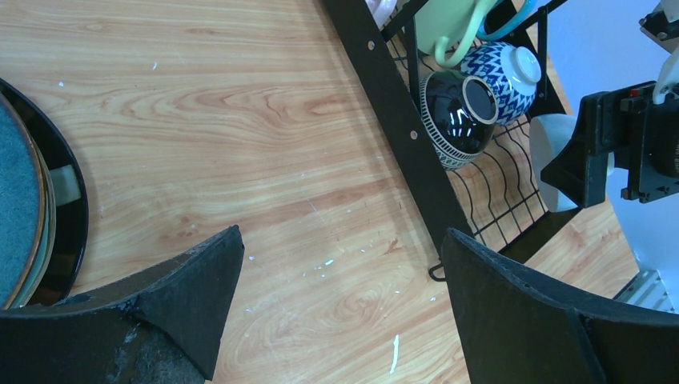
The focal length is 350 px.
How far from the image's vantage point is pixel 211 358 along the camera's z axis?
11.5 centimetres

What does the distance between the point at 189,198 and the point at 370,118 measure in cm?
20.6

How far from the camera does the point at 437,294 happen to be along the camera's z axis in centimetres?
36.4

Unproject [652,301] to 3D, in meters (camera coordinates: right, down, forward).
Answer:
(0.546, 0.189, 0.608)

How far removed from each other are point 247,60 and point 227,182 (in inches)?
4.84

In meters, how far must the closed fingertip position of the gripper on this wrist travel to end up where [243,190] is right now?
0.165

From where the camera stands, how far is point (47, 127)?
210mm

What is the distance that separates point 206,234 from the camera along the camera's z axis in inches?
10.47

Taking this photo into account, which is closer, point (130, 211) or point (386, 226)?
point (130, 211)

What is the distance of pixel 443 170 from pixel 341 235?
110 mm

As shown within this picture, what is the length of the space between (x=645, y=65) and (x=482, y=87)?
46.6cm

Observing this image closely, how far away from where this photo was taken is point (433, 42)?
40.1 cm

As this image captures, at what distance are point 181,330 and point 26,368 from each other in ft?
0.139

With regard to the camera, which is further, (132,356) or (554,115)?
(554,115)

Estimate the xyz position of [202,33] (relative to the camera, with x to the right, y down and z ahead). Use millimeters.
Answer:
(-128, -145, 307)

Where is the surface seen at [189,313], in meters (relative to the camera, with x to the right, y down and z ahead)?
(-0.044, 0.033, 0.097)

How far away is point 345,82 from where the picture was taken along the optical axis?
0.376 meters

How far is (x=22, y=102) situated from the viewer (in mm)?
207

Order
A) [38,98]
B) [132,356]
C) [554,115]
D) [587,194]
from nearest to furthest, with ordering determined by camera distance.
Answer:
[132,356]
[38,98]
[587,194]
[554,115]

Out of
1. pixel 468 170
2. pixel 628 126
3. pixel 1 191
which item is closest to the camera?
pixel 1 191

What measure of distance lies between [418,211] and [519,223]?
17.9cm

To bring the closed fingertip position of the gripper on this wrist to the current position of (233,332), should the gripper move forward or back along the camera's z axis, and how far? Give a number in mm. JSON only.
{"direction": "forward", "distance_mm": 108}

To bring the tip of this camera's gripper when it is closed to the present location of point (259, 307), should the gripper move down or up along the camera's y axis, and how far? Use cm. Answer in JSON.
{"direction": "down", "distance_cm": 7.1}

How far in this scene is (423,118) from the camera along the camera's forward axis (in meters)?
0.344

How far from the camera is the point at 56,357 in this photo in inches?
2.13

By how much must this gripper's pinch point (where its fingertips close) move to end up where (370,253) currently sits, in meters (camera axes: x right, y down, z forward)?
(0.025, 0.039, 0.186)
